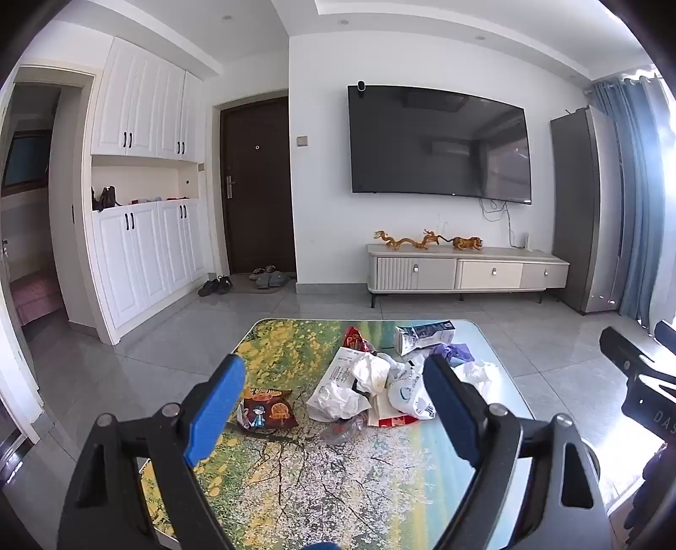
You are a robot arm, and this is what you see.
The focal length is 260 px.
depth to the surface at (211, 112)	2.1 metres
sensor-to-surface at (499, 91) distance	1.4 metres
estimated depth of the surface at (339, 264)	2.1 metres
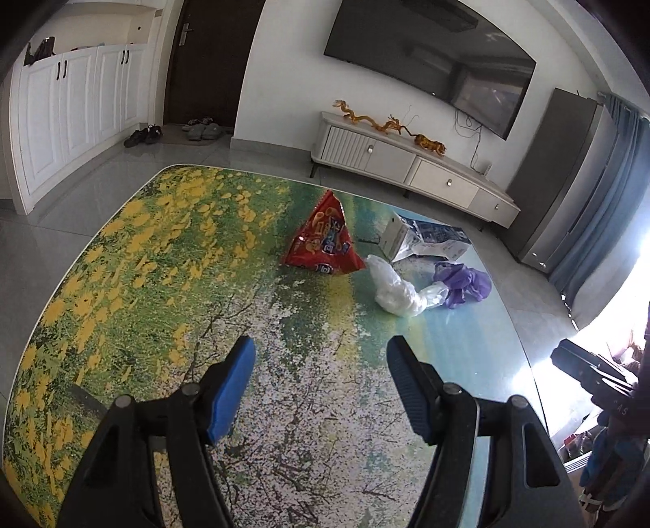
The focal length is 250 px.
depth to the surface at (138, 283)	0.2 metres
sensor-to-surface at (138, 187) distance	1.1 metres
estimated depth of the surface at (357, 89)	1.3 metres
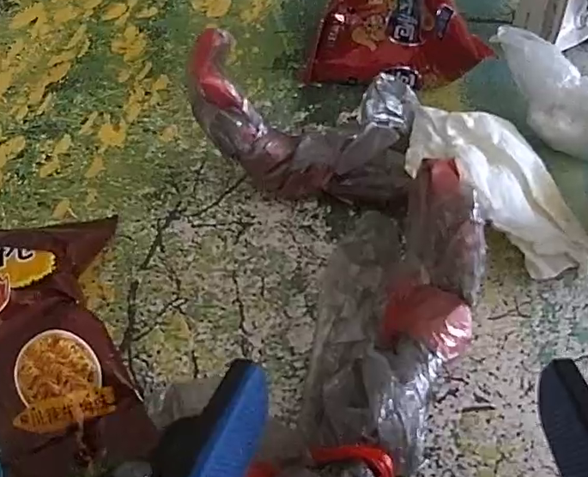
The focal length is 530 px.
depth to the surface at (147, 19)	0.3 metres
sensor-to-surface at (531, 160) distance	0.2 metres
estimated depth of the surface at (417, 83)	0.2 metres
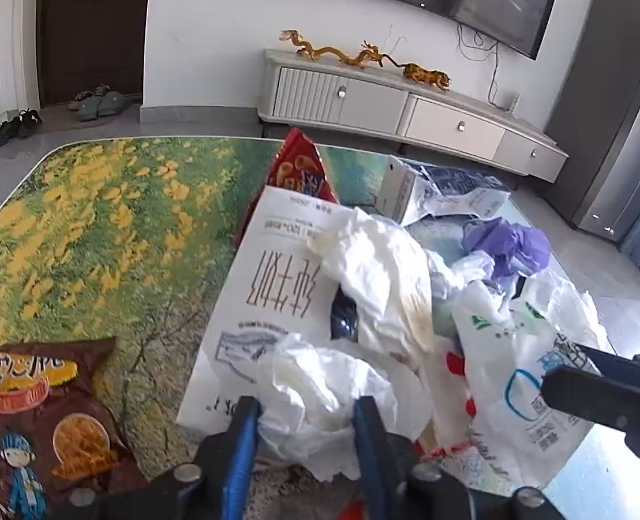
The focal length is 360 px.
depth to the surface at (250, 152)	0.4 metres
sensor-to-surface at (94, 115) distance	1.6 metres
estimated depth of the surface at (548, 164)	1.8 metres
